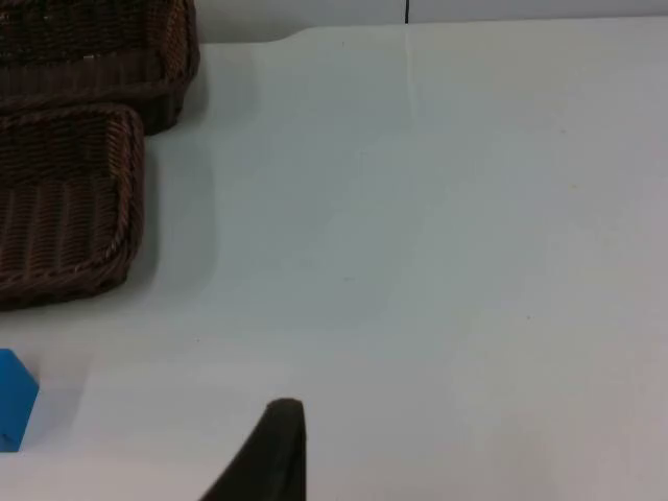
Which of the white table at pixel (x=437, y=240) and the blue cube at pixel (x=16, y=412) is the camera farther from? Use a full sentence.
Seen from the camera, of the white table at pixel (x=437, y=240) and the blue cube at pixel (x=16, y=412) the further one is the white table.
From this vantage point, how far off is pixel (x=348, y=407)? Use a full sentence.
Relative to the camera, pixel (x=348, y=407) sits at a depth of 42.3 cm.
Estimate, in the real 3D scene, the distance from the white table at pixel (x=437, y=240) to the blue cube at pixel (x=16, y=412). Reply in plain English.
Straight-line distance, the white table at pixel (x=437, y=240) to the blue cube at pixel (x=16, y=412): 32.7 cm.
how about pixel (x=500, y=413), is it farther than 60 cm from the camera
No.
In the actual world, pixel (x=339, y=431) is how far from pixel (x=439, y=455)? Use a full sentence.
The actual distance between pixel (x=339, y=431) and pixel (x=439, y=455) is close to 6.5 cm.
